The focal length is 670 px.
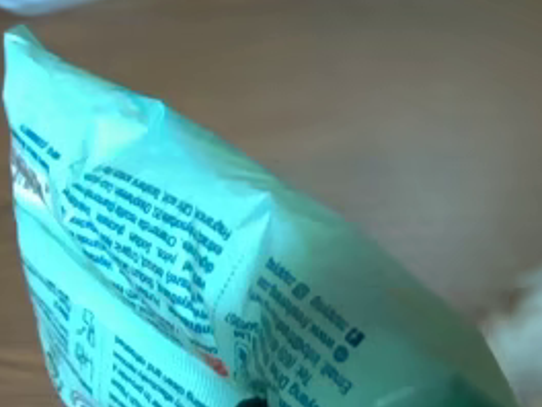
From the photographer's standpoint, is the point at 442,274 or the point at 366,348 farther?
the point at 442,274

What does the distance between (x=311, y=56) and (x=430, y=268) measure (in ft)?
0.463

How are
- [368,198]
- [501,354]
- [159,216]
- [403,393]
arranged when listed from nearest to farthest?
1. [403,393]
2. [159,216]
3. [501,354]
4. [368,198]

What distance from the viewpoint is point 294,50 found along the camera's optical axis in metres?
0.395

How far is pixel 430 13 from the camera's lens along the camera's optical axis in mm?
384

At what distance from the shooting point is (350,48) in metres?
0.389

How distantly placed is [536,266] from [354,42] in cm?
16.4

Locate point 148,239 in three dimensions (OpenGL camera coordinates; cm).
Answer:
(-1.8, -0.5, -10.3)

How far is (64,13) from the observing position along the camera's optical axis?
42.7 centimetres

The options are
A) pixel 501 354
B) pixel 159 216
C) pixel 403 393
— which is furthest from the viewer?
pixel 501 354

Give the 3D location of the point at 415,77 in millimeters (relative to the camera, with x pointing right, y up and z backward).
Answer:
(84, 73, -379)

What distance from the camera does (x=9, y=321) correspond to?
1.308 ft

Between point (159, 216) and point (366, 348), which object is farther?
point (159, 216)

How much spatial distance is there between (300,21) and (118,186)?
0.314 meters

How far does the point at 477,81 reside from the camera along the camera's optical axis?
1.221 ft

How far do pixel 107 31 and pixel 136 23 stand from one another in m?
0.019

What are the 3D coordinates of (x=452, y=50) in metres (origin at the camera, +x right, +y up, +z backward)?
(0.105, 0.088, -0.378)

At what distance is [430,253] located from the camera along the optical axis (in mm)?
361

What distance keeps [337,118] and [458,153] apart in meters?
0.072

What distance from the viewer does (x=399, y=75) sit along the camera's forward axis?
381mm

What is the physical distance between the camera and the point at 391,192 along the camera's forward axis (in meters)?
0.371

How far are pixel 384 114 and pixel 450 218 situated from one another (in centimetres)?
7.0

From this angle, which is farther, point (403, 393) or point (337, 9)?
point (337, 9)
